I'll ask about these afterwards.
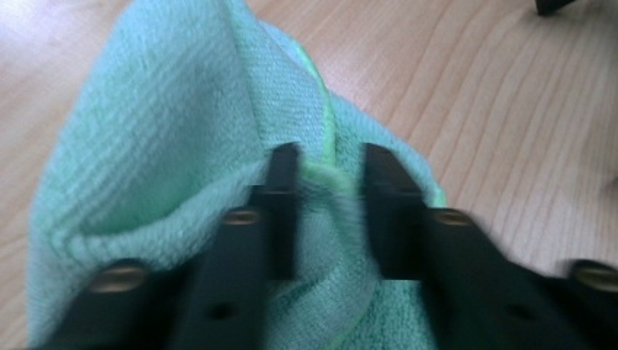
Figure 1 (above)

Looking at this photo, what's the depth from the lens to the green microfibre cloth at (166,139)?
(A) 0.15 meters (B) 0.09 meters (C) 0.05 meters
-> (B) 0.09 meters
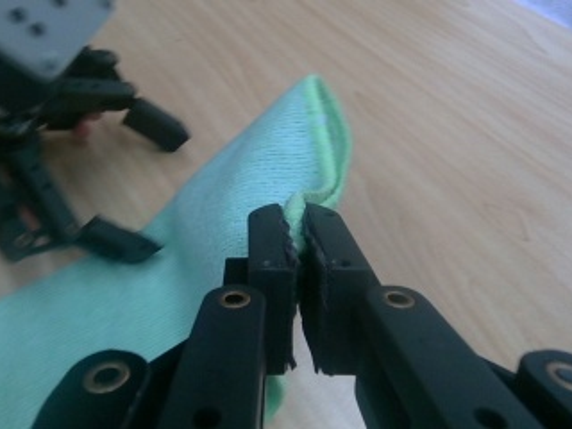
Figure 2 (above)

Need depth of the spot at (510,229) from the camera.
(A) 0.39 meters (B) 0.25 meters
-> (B) 0.25 meters
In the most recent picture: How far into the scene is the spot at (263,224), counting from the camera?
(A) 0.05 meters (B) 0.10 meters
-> (B) 0.10 meters
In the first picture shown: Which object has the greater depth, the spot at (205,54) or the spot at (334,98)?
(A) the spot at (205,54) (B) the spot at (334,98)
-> (B) the spot at (334,98)
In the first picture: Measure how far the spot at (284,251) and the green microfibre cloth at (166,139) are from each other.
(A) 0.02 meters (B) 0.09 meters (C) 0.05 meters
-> (C) 0.05 meters
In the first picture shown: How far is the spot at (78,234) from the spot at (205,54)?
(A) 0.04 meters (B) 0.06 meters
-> (B) 0.06 meters
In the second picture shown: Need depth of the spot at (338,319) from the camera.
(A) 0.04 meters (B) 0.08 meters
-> (B) 0.08 meters
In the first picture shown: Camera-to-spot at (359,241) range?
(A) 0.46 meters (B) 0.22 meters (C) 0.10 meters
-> (C) 0.10 meters
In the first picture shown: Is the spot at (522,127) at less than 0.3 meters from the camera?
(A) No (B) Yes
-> (B) Yes
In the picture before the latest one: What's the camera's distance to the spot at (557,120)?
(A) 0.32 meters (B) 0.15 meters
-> (B) 0.15 meters
